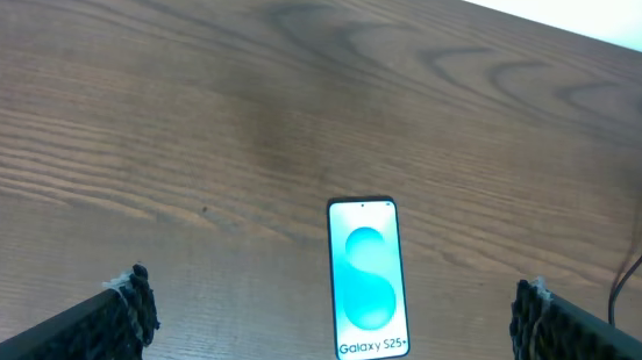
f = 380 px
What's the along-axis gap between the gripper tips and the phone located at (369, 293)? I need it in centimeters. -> 21.8 centimeters
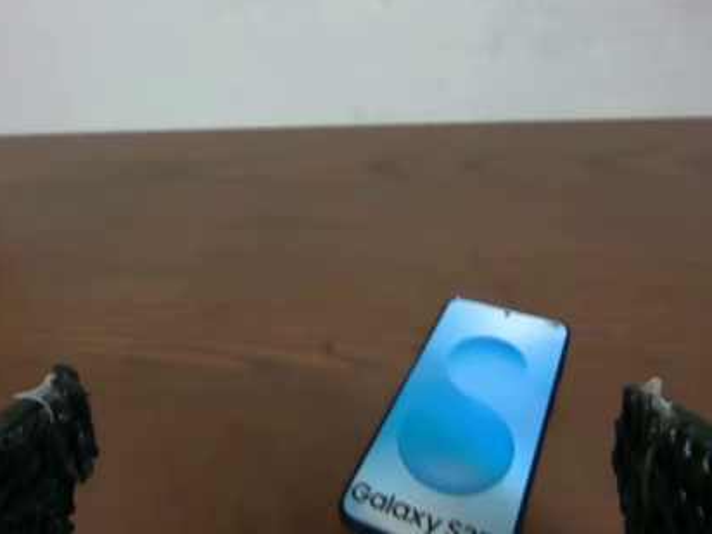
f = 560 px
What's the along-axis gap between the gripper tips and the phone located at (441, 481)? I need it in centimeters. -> 10.3 centimeters
